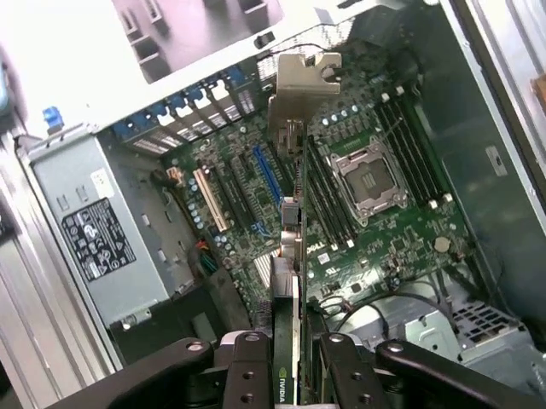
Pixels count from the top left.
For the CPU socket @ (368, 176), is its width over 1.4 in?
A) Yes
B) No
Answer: A)
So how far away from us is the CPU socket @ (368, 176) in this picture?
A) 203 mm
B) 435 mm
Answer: B)
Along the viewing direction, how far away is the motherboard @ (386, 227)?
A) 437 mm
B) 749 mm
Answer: A)
